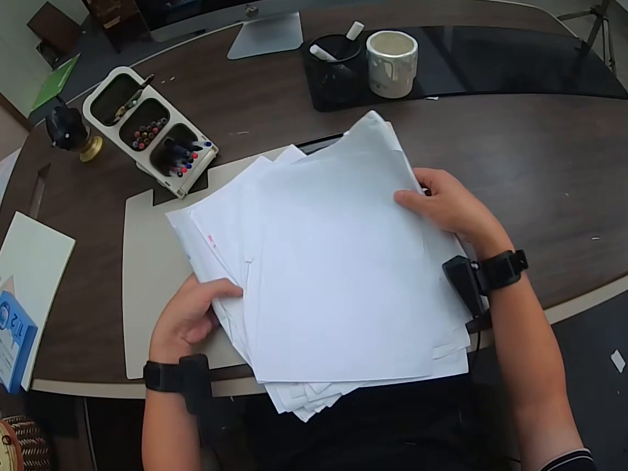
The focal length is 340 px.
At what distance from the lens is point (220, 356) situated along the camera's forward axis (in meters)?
0.42

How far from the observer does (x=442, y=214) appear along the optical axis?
358 mm

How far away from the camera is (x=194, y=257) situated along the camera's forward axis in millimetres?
394

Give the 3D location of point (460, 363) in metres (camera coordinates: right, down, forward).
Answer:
(0.182, 0.156, 0.368)

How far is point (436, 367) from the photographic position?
369 mm

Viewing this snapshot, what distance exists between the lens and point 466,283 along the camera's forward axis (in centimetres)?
35.4

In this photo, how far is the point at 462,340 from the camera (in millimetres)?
375

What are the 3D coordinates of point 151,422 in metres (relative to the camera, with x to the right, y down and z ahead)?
(-0.197, 0.222, 0.325)

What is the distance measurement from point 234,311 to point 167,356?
102 mm

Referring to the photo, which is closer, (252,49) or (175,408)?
(175,408)

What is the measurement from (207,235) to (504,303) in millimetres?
378

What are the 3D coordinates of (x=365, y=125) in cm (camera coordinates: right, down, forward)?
(6.4, -13.9, 40.7)

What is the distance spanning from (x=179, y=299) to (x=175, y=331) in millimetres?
38

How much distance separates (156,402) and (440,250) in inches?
15.82

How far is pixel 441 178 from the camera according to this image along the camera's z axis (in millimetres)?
378

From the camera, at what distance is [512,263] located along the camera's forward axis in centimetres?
31.3

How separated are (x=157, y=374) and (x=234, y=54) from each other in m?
0.67

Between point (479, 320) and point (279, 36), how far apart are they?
0.71m

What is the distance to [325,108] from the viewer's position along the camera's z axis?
0.57 meters

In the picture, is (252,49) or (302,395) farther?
(252,49)
